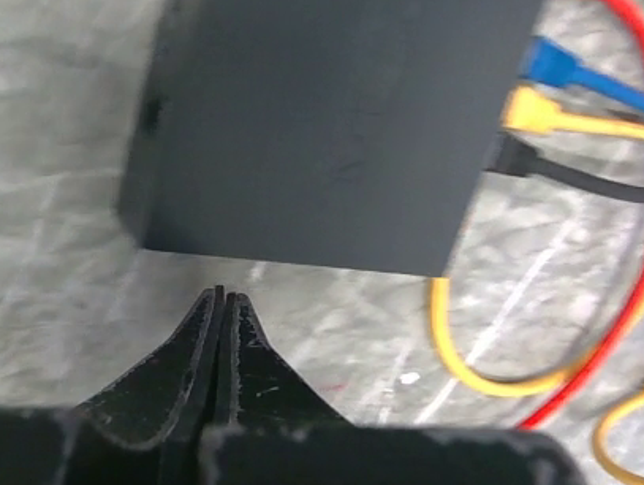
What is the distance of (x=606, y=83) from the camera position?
8.65 inches

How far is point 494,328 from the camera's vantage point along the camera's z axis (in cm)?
26.9

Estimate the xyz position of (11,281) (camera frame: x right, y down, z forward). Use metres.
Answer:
(-0.078, 0.010, 0.148)

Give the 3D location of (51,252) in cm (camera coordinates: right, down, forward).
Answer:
(-6.9, 0.3, 15.1)

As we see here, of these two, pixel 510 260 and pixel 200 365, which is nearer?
pixel 200 365

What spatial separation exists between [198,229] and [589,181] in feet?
0.52

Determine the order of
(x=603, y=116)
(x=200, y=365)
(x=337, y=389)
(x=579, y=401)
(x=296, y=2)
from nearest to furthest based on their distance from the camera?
(x=200, y=365)
(x=296, y=2)
(x=337, y=389)
(x=603, y=116)
(x=579, y=401)

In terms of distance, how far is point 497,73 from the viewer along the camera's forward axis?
0.568 feet

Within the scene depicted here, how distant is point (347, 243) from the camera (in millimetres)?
168

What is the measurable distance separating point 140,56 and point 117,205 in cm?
3.8

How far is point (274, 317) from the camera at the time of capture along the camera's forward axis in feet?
0.66

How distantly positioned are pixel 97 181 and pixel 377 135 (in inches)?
2.83

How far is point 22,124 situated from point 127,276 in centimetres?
5.0

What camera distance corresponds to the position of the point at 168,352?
10.0 cm

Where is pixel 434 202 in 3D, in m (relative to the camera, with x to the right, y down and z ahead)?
(0.031, -0.011, 0.178)

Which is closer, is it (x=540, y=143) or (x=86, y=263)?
(x=86, y=263)

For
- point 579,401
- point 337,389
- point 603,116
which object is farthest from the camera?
point 579,401

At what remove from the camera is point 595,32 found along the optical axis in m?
0.23

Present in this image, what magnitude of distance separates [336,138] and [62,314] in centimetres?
8.5

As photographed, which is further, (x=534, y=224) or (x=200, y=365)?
(x=534, y=224)

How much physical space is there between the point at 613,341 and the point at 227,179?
0.746 feet

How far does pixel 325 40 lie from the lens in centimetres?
14.1

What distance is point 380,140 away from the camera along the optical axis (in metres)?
0.16
